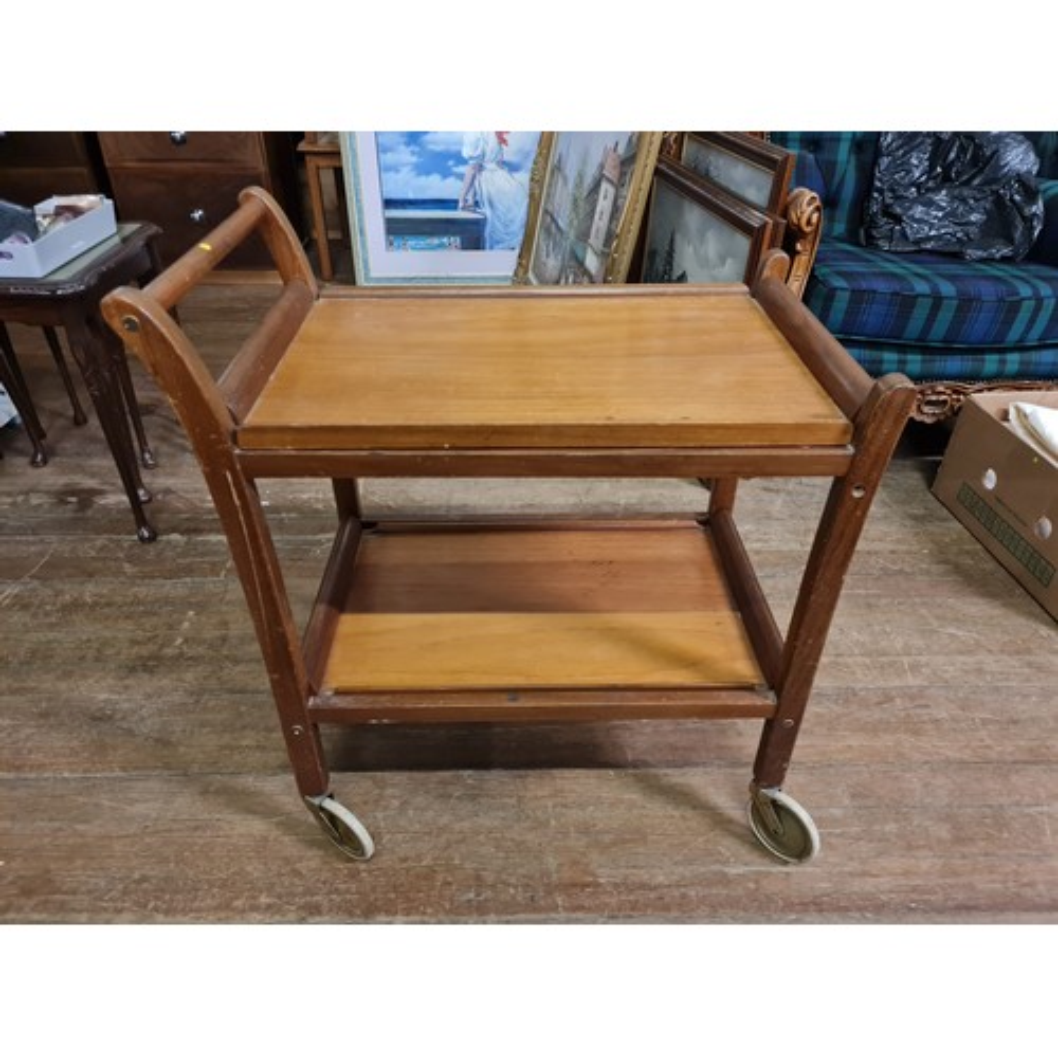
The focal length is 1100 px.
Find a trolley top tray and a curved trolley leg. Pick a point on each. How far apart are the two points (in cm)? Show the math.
Trolley top tray: pixel (538, 375), depth ≈ 123.3 cm
Curved trolley leg: pixel (817, 614), depth ≈ 125.7 cm
Offset across the image ≈ 41.8 cm
Depth offset = 125.7 - 123.3 = 2.4 cm
Straight-line distance = √(offset across the image² + depth offset²) = √(41.8² + 2.4²) = 41.9 cm
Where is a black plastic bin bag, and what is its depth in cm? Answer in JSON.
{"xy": [955, 195], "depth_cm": 238.9}
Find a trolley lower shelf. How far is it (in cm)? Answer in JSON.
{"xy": [532, 625], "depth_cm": 146.2}
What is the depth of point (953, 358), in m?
2.200
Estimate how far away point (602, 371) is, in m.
1.236
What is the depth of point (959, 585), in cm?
191.0
